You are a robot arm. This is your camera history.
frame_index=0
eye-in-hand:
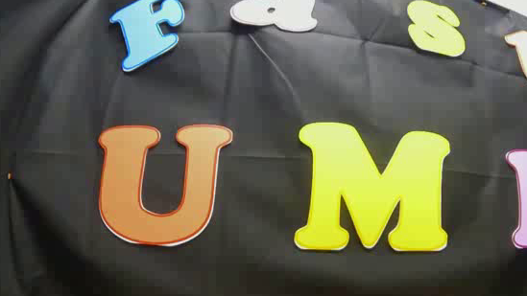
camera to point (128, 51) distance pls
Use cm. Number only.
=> 65.7
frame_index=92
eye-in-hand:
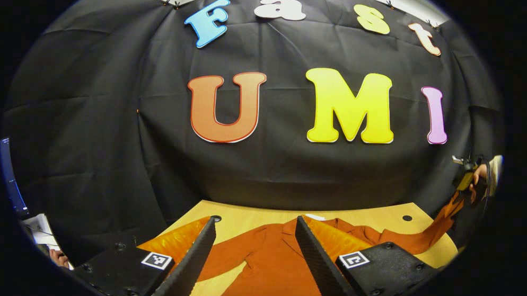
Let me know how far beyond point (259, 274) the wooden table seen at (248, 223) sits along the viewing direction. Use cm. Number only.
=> 24.8
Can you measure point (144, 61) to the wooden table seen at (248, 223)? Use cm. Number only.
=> 89.9
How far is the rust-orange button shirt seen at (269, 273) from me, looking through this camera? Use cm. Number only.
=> 30.2
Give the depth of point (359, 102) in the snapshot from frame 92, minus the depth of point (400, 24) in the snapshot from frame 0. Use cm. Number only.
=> -15.0
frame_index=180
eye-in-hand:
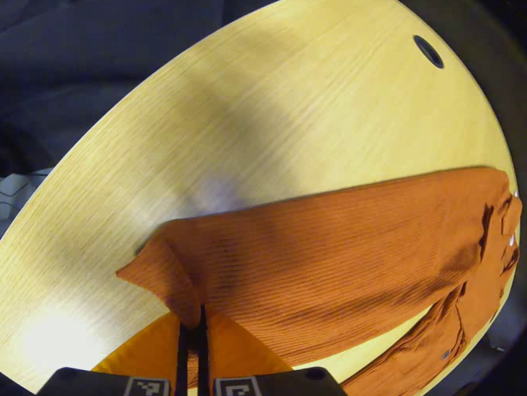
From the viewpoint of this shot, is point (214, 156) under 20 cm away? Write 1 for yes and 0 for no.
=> 1
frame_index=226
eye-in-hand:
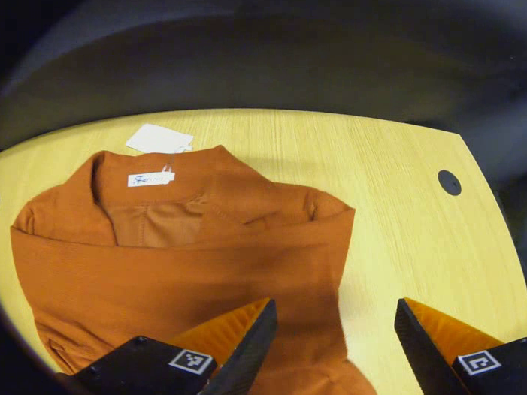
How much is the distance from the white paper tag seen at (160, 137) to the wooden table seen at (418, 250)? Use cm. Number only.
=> 35.6
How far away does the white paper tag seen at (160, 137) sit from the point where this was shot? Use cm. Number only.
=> 28.1
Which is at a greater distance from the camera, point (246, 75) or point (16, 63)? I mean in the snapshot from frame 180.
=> point (16, 63)
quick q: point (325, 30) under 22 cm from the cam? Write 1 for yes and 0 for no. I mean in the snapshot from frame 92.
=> 0
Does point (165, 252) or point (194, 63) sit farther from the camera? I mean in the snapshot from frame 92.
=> point (194, 63)
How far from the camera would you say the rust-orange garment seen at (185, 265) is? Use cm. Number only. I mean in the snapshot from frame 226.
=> 21.1
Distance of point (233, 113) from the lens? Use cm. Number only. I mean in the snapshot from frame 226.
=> 30.6
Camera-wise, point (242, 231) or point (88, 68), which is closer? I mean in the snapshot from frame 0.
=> point (242, 231)
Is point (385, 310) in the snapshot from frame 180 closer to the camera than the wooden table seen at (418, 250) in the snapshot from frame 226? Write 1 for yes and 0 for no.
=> 1
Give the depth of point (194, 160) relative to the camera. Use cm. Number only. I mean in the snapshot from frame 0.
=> 57.2
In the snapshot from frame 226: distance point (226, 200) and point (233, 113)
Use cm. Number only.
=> 14.5
